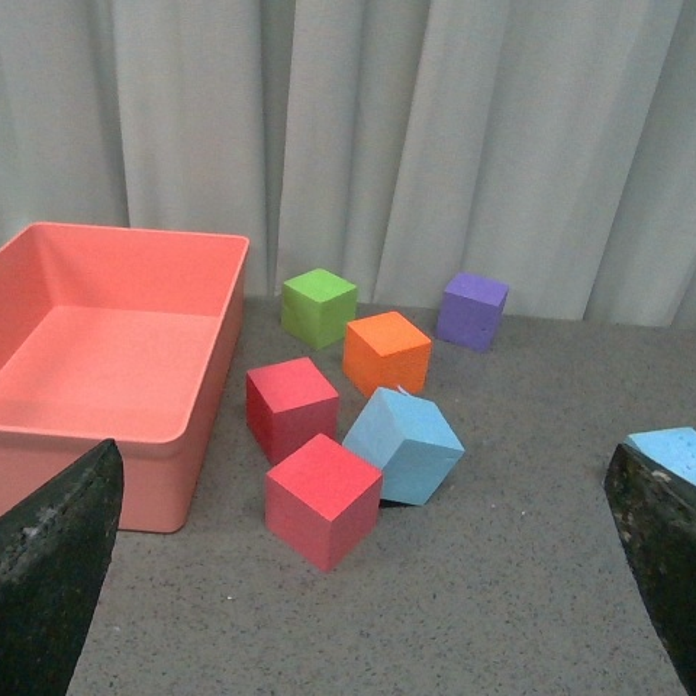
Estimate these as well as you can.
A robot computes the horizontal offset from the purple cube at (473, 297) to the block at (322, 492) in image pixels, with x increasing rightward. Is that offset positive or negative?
negative
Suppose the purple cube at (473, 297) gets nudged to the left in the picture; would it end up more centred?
yes
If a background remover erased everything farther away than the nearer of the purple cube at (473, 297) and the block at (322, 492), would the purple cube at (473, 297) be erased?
yes
